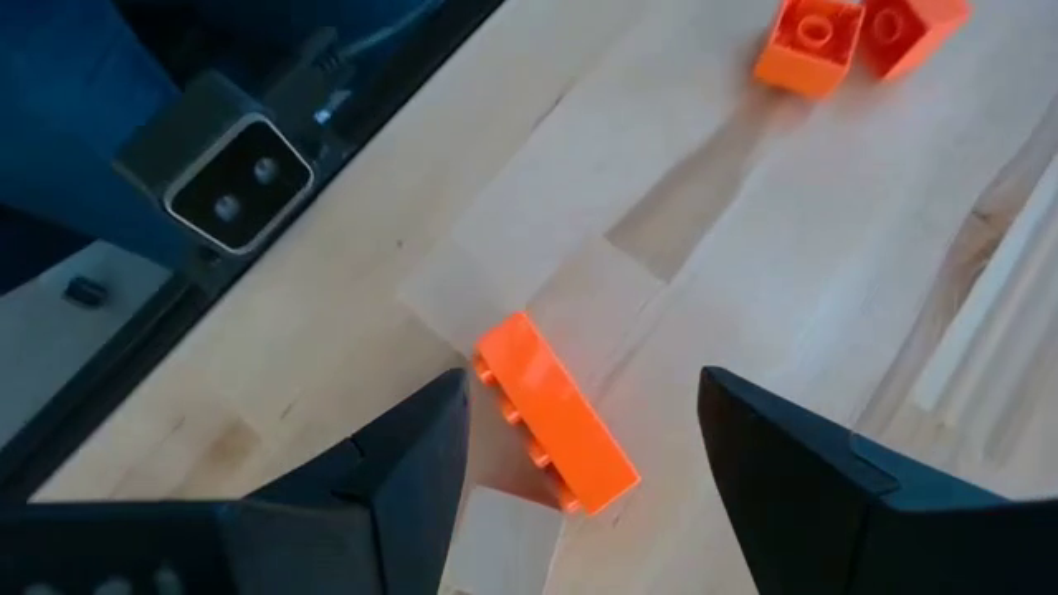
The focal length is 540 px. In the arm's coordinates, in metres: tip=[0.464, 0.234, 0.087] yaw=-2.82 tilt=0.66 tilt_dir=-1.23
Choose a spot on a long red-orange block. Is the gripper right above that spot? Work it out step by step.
Long red-orange block: at (574, 448)
Where the gripper would land: (574, 414)
Offset right in the picture: about 0.000 m
Offset up in the picture: about -0.010 m
Picture right, in the arm's axes = (cos(yaw), sin(yaw)) = (cos(-2.82), sin(-2.82)) = (-0.949, -0.316)
Picture up, in the arm's axes = (-sin(yaw), cos(yaw)) = (0.316, -0.949)
Move = offset right * picture right + offset up * picture up = 0.000 * (-0.949, -0.316) + (-0.010) * (0.316, -0.949) = (-0.003, 0.009) m
Target = tip + move = (0.464, 0.234) + (-0.003, 0.009) = (0.461, 0.243) m
Distance to move = sqrt((-0.003)^2 + 0.009^2) = 0.009 m
Lined up (within 0.02 m)? 0.009 < 0.02, so yes
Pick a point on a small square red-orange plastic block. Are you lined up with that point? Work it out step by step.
Small square red-orange plastic block: at (805, 57)
Where the gripper would land: (574, 414)
Offset right in the picture: about 0.093 m
Offset up in the picture: about 0.136 m
Picture right, in the arm's axes = (cos(yaw), sin(yaw)) = (cos(-2.82), sin(-2.82)) = (-0.949, -0.316)
Picture up, in the arm's axes = (-sin(yaw), cos(yaw)) = (0.316, -0.949)
Move = offset right * picture right + offset up * picture up = 0.093 * (-0.949, -0.316) + 0.136 * (0.316, -0.949) = (-0.045, -0.158) m
Target = tip + move = (0.464, 0.234) + (-0.045, -0.158) = (0.419, 0.076) m
Distance to move = sqrt((-0.045)^2 + (-0.158)^2) = 0.164 m
Lined up (within 0.02 m)? 0.164 >= 0.02, so no
